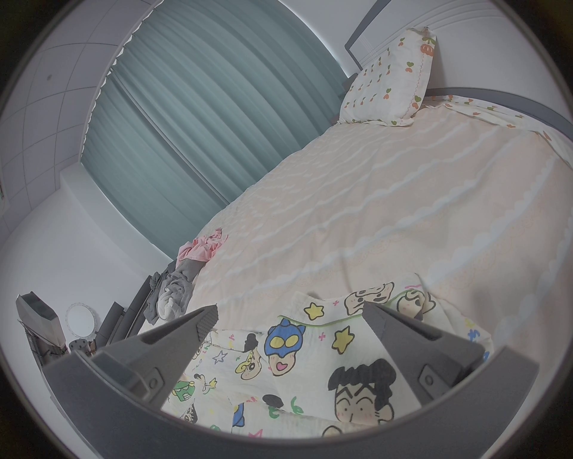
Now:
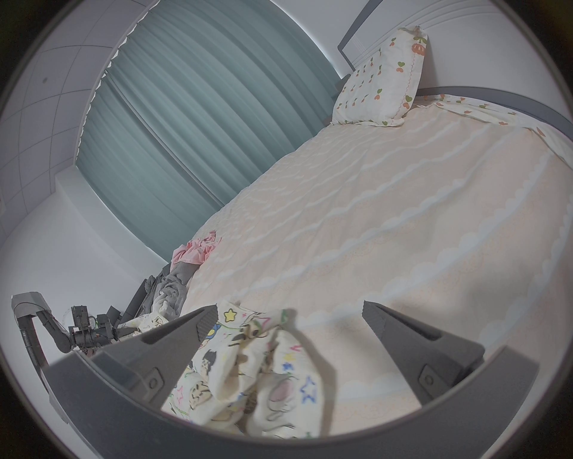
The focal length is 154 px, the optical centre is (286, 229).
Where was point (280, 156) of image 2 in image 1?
[287, 154]
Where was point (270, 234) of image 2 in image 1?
[280, 232]
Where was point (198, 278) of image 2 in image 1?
[205, 275]
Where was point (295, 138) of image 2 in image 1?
[301, 137]
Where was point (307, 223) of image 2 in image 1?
[319, 221]
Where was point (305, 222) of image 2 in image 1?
[317, 219]
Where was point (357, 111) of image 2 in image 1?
[365, 110]
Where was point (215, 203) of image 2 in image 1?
[220, 200]
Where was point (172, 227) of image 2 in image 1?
[177, 224]
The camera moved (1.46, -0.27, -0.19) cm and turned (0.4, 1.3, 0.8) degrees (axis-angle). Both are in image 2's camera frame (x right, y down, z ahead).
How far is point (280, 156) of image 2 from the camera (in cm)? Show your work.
In image 1: (287, 154)
Lens distortion: small
With the camera's turn undone = (287, 154) rotated by (-0.4, -1.3, -0.8) degrees = (282, 155)
Parallax in x = 282 − 280 = 2 px, too small to triangulate
Depth by eye ≈ 137.6 cm
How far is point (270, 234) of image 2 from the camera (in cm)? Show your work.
In image 1: (280, 232)
Lens distortion: small
With the camera's turn undone = (280, 232) rotated by (-0.4, -1.3, -0.8) degrees = (277, 233)
Parallax in x = 277 − 270 = 7 px, too small to triangulate
Depth by eye ≈ 35.0 cm
